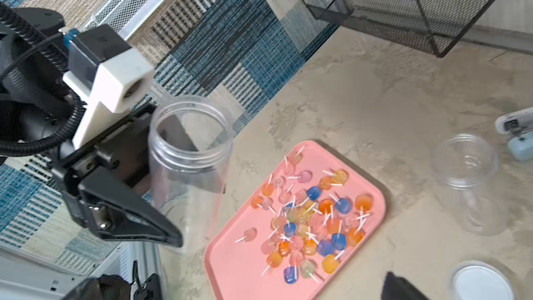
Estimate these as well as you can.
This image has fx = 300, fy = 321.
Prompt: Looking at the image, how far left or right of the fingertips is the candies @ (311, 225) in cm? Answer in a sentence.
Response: To line the gripper up with the candies @ (311, 225), it needs to move 10.6 cm to the right.

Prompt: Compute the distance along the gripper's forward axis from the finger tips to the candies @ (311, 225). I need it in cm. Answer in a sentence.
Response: Ignoring sideways offset, the candies @ (311, 225) are ahead of the fingertips along the gripper's pointing direction by 29.9 cm.

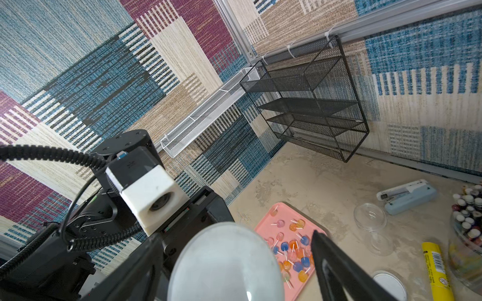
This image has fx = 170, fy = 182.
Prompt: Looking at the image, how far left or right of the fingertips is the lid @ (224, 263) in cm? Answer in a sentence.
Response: To line the gripper up with the lid @ (224, 263), it needs to move 0.7 cm to the left.

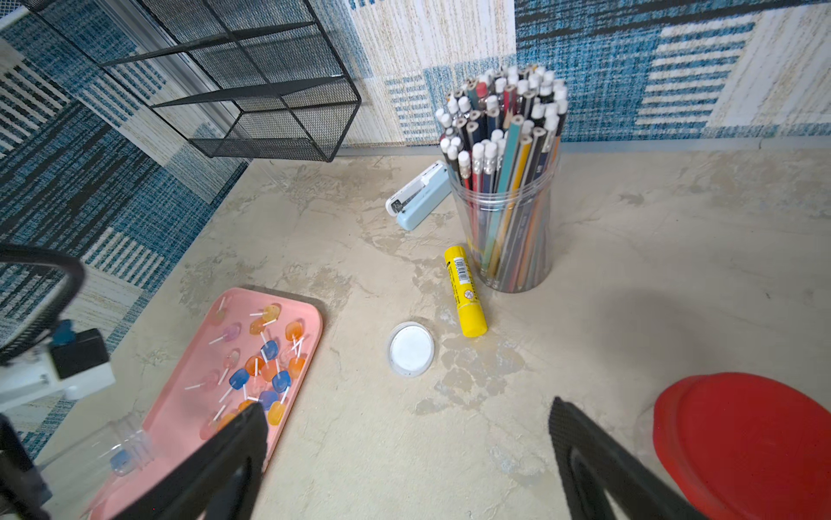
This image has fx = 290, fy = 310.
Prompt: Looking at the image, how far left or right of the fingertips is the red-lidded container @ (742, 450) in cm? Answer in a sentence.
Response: To line the gripper up with the red-lidded container @ (742, 450), it needs to move 16.0 cm to the right.

